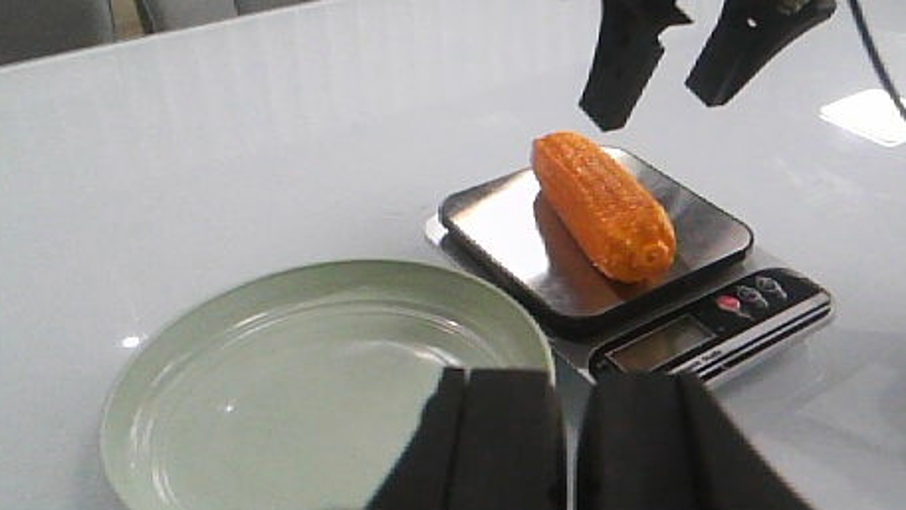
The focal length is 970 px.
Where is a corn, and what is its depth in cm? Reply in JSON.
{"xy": [619, 225], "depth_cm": 47.8}
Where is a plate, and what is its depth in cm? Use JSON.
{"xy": [262, 417], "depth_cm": 45.2}
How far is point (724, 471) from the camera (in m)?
0.088
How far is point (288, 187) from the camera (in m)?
0.649
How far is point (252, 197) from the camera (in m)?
0.638
